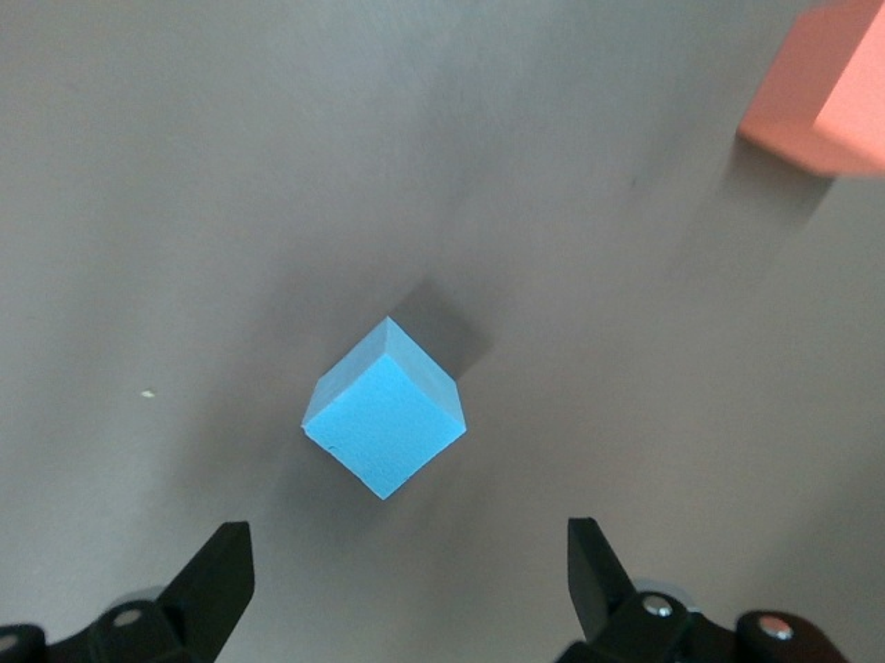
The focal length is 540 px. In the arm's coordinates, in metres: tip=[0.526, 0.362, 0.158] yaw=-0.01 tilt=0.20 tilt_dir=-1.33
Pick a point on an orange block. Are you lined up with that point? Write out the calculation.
Orange block: at (824, 95)
Where the gripper would land: (410, 405)
Offset right in the picture ≈ 0.189 m
Offset up in the picture ≈ 0.135 m
Picture right, in the arm's axes = (cos(yaw), sin(yaw)) = (cos(-0.01), sin(-0.01)) = (1.000, -0.010)
Picture up, in the arm's axes = (-sin(yaw), cos(yaw)) = (0.010, 1.000)
Move = offset right * picture right + offset up * picture up = 0.189 * (1.000, -0.010) + 0.135 * (0.010, 1.000) = (0.190, 0.133) m
New position = tip + move = (0.526, 0.362) + (0.190, 0.133) = (0.716, 0.495) m
Distance to move = sqrt(0.190^2 + 0.133^2) = 0.232 m
Lined up (within 0.02 m)? 0.232 >= 0.02, so no
